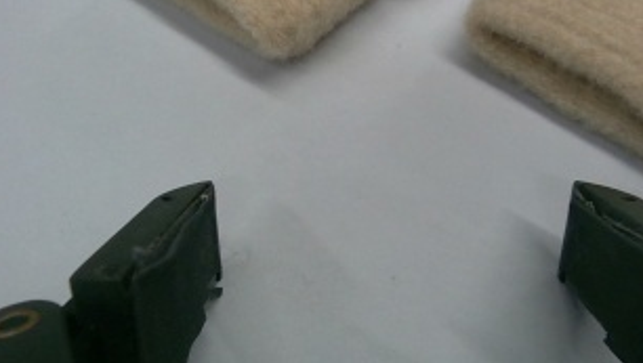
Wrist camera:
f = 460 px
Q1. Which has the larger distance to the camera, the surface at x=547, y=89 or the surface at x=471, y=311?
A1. The farther one is the surface at x=547, y=89.

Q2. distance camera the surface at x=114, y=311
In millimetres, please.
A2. Its depth is about 61 mm.

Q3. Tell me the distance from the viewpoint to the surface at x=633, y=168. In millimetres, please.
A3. Around 114 mm.

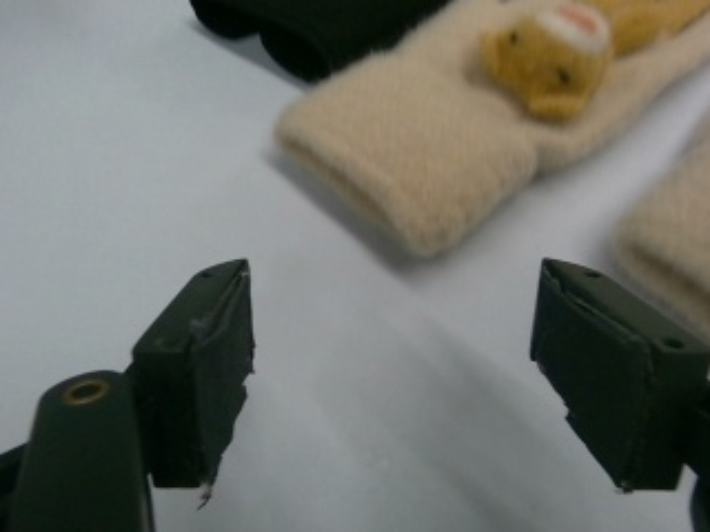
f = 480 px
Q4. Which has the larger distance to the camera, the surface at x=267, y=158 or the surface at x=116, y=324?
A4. The farther one is the surface at x=267, y=158.

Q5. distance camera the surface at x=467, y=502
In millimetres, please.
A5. Its depth is about 111 mm.

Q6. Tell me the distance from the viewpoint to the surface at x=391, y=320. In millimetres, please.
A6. Around 135 mm.

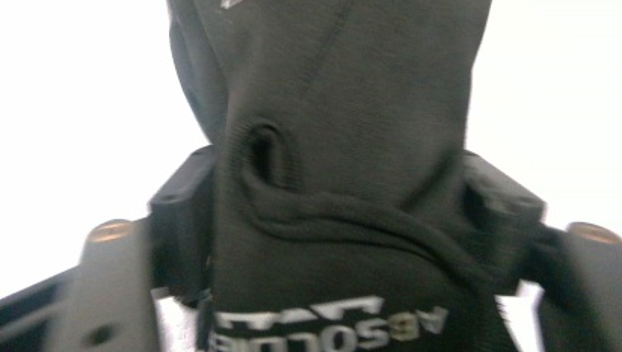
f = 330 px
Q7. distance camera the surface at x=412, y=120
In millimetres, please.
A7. Its depth is about 80 mm.

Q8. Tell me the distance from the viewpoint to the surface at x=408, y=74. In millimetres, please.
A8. Around 80 mm.

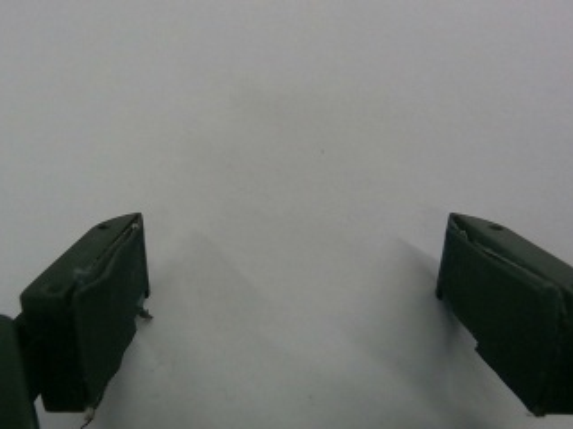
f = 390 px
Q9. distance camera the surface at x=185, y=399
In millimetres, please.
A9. Its depth is about 89 mm.

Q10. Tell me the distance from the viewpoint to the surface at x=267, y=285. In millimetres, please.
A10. Around 104 mm.

